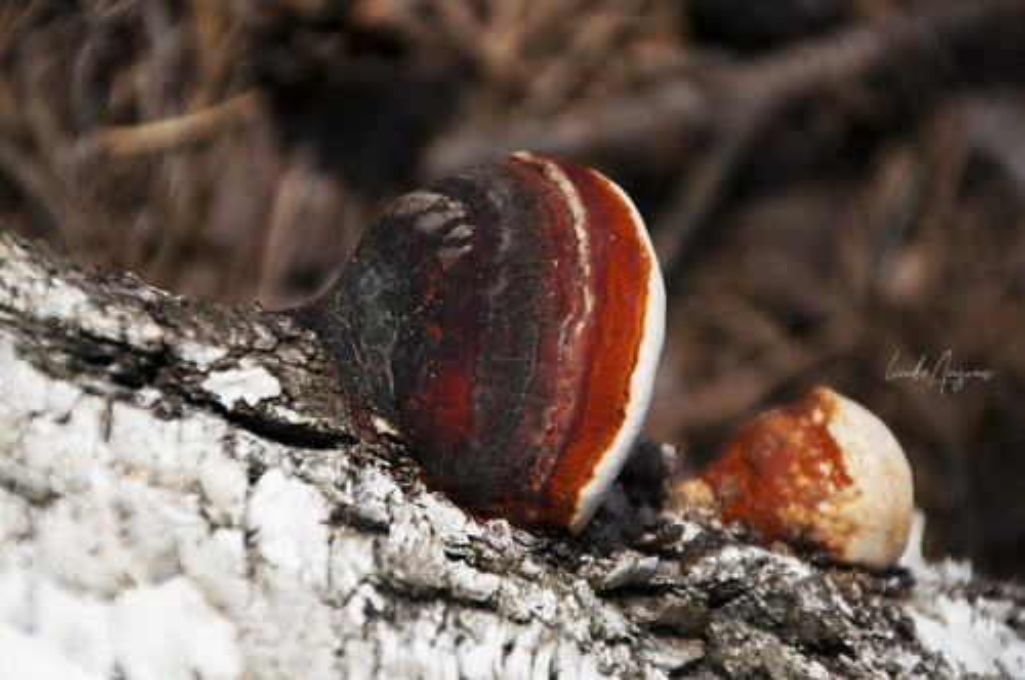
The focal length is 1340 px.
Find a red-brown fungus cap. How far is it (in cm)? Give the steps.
Pixel: (503, 336)
Endpoints: (478, 168), (536, 525)
Span in the image = √((536 - 478)² + (525 - 168)²) = 362 px
Actual span ≈ 9.0 cm
Distance = focal length · actual span / span in the image = 1340 · 9.0 / 362 = 33.3 cm
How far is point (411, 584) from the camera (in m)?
0.335
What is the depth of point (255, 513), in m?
0.332
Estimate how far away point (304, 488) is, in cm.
33.6
